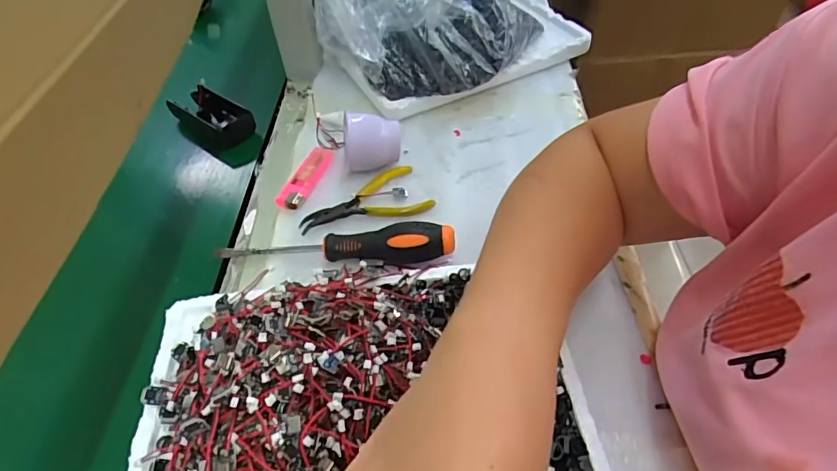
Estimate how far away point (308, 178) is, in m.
0.45
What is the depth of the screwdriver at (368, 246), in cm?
39.9
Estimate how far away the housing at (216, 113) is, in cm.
53.4
